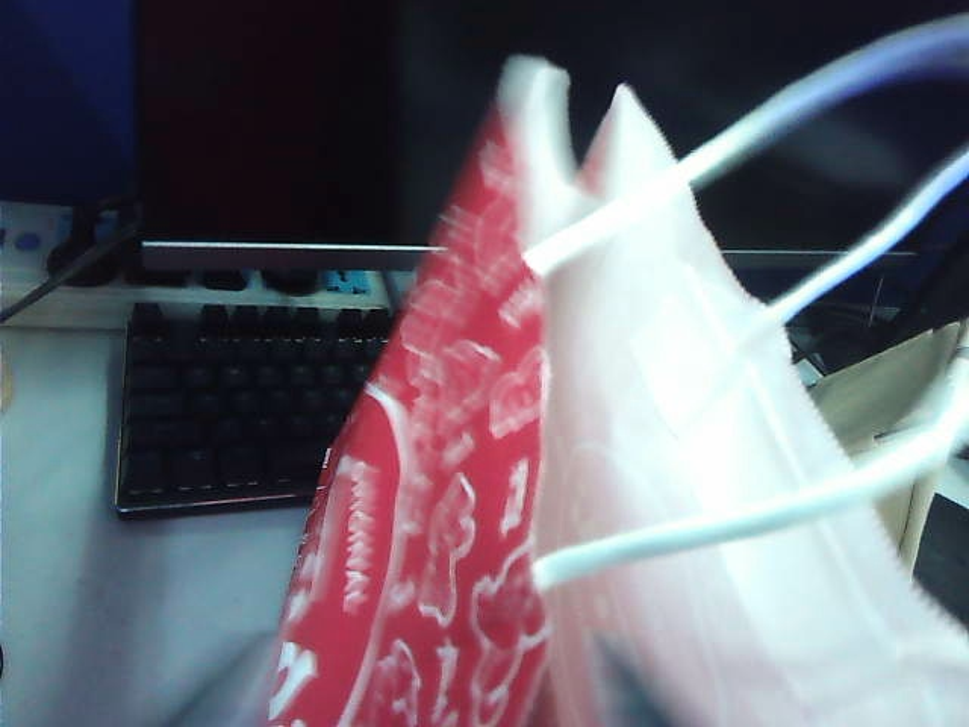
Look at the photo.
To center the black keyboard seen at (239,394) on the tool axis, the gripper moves 15 cm left and 14 cm down.
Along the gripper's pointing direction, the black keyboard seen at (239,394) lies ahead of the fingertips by 29 cm.
